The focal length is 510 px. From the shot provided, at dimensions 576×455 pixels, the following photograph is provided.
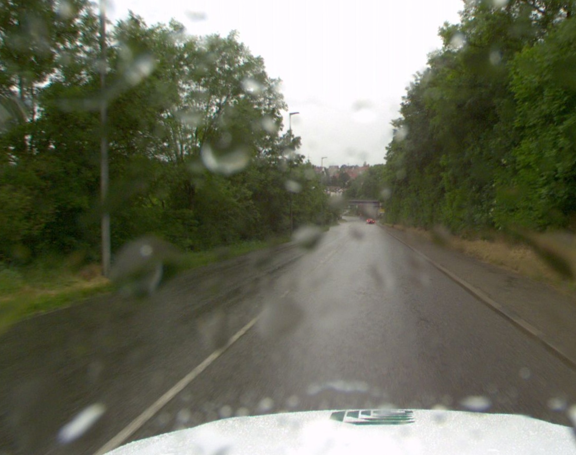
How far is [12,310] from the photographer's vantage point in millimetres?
9273

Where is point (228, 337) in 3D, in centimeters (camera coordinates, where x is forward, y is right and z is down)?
(695, -72, 143)

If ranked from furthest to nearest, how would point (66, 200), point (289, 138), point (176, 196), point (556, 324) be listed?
1. point (289, 138)
2. point (176, 196)
3. point (66, 200)
4. point (556, 324)

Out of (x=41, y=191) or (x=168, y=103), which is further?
(x=168, y=103)

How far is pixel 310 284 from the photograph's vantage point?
1227 centimetres

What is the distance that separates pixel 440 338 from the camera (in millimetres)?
6261

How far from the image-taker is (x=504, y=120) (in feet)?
54.7

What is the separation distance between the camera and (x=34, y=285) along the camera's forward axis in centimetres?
1180

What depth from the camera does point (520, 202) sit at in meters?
15.7

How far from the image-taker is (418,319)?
7593mm

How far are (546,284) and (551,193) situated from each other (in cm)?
326

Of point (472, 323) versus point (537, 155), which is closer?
point (472, 323)

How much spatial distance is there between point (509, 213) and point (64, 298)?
46.1 ft

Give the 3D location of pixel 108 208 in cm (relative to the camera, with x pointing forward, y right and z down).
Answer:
(1635, -521, -58)

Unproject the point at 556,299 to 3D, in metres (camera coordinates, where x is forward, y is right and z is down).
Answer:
(8.73, 4.95, 1.32)

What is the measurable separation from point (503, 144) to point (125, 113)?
12.9 metres

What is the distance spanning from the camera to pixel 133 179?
61.2ft

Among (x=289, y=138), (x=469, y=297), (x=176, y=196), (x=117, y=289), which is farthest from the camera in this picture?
(x=289, y=138)

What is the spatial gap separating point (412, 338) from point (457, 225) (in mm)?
24068

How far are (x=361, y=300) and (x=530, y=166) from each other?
919cm

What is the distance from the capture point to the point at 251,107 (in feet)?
70.5

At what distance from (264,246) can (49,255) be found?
14553 mm

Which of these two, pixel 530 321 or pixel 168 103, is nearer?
pixel 530 321
